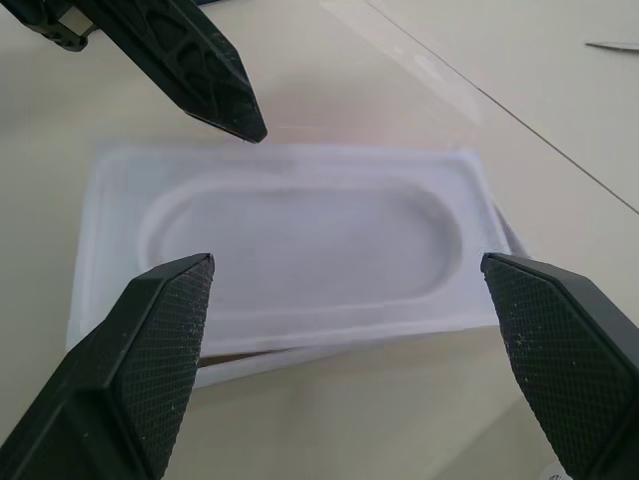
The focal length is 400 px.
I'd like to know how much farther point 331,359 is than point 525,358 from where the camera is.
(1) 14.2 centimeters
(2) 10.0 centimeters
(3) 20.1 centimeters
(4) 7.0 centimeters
4
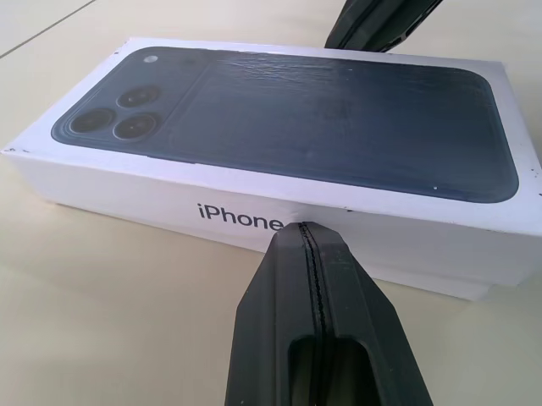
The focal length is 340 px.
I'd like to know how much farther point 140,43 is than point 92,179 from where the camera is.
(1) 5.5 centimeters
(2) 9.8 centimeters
1
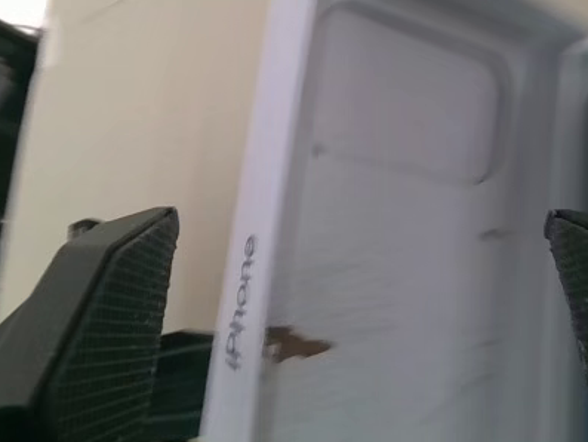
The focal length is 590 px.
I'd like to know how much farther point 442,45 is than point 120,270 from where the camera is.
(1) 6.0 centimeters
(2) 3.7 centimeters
1
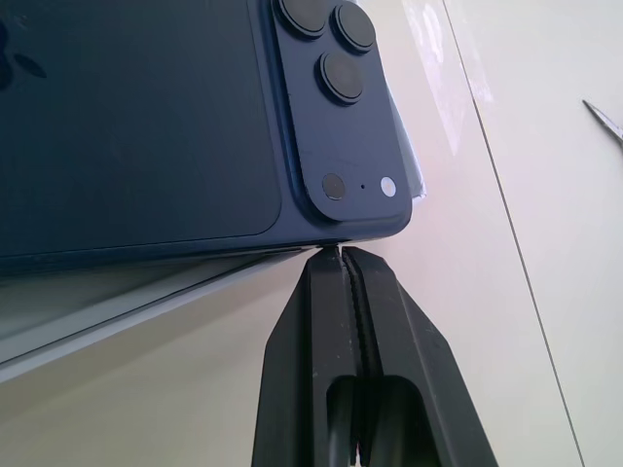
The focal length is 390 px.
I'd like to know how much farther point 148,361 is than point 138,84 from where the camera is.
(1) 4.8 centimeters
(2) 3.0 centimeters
2
